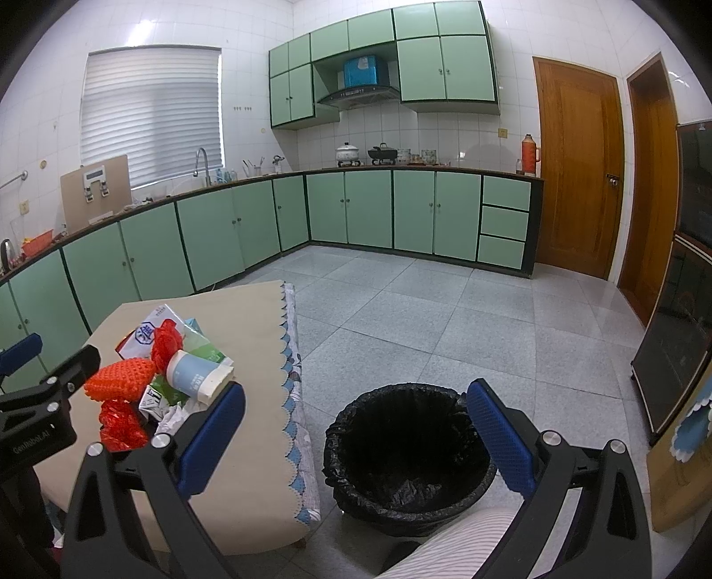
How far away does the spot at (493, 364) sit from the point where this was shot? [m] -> 1.09
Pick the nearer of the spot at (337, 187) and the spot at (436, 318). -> spot at (436, 318)
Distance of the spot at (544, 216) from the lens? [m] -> 1.99
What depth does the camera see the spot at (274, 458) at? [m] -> 0.25
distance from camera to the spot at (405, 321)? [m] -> 1.44
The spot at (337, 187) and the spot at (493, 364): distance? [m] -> 2.03
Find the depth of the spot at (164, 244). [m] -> 1.48
